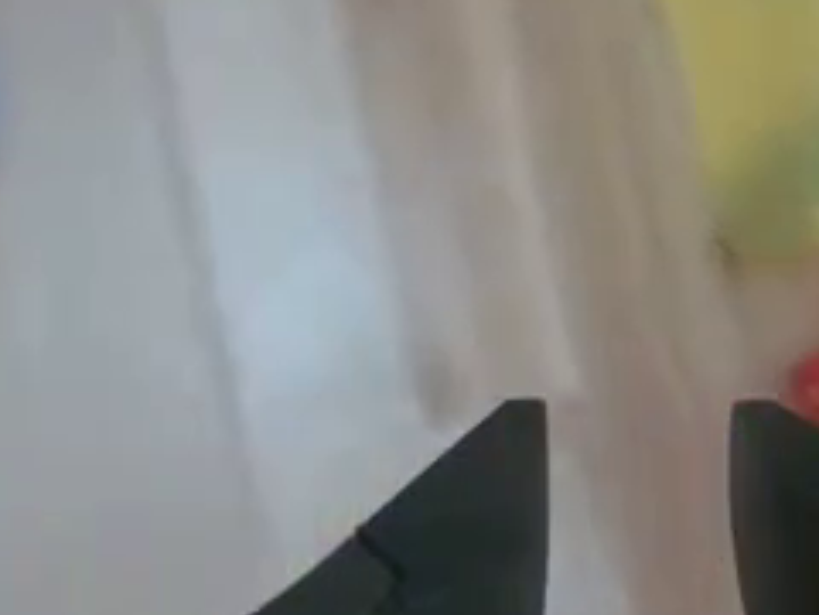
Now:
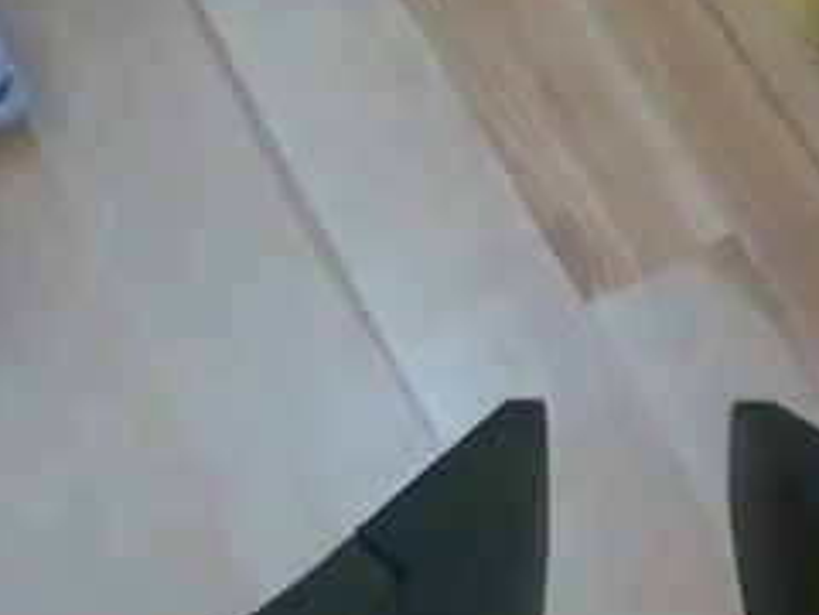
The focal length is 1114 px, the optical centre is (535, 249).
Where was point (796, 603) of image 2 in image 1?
on the gripper
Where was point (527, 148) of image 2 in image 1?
[423, 274]
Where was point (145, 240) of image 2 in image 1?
[52, 287]
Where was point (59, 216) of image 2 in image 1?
out of view
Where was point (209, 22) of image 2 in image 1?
[171, 82]
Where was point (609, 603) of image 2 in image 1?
out of view
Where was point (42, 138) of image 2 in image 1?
out of view
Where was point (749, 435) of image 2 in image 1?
on the gripper
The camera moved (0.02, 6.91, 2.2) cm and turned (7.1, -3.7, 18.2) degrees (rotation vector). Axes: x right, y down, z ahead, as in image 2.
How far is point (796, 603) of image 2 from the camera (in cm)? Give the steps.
Same point in image 1: it moves with the camera, so can't triangulate
Depth by eye ~ 8.6 cm
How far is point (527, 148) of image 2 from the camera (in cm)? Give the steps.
Same point in image 1: (423, 274)
Lens distortion: small
Without the rotation = (423, 274) rotated by (-7.1, 3.7, -18.2) degrees = (529, 433)
Shift in y = 433 - 148 = 285 px
Pixels from centre = 433 - 249 = 184 px
Depth = (focal length * move down - pixels from centre * move ahead) / shift = (1114 * 6.91 - 184 * 2.2) / 285 = (7697.74 - 404.8) / 285 = 7292.94 / 285 = 25.6 cm
